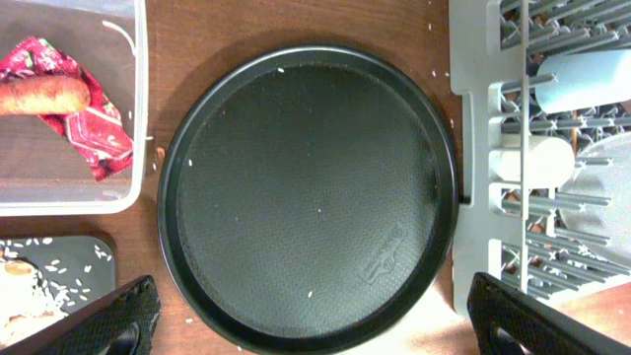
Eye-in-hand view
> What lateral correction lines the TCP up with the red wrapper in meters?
0.207 metres left
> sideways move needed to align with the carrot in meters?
0.232 metres left
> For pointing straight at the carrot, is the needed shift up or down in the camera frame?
up
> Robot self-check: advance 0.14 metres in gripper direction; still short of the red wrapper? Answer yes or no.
yes
